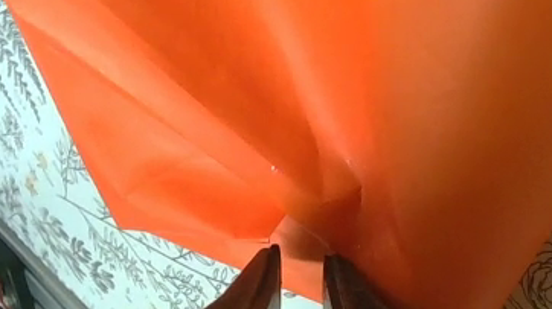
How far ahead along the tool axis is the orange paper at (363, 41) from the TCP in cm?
Something like 1.1 cm.
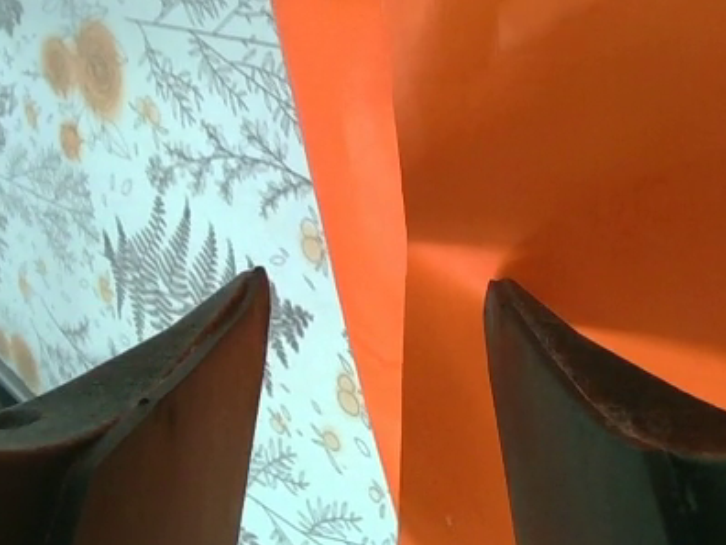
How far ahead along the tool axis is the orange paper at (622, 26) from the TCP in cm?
Something like 2.8 cm.
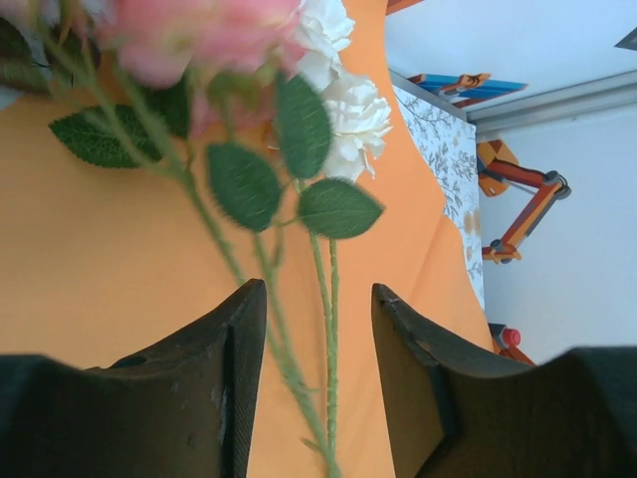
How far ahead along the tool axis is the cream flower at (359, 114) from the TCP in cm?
Something like 10.8 cm.
